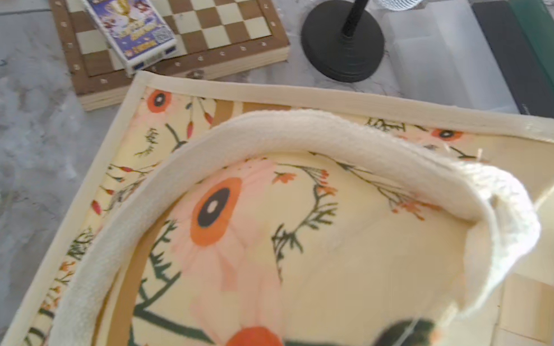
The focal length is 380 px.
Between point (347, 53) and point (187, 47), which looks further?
point (347, 53)

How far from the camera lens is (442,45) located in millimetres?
504

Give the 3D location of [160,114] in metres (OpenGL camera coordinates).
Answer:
(-0.080, 0.038, -0.270)

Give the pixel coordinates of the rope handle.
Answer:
(294,139)

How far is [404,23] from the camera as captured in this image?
50.7 cm

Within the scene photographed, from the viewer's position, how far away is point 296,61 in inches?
18.95

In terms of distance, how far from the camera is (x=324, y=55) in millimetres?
476

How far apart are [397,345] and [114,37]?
1.326 feet

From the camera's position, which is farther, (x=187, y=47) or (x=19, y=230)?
(x=187, y=47)

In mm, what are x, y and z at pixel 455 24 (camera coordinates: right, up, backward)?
(253, 196, -518)

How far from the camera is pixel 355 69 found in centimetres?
48.0

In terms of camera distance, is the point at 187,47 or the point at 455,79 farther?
the point at 455,79

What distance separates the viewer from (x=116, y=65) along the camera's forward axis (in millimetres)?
406

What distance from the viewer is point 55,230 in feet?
1.24

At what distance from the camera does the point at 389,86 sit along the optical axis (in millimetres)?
495

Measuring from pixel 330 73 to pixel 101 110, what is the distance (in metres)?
0.27

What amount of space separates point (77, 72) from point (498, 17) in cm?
55.7
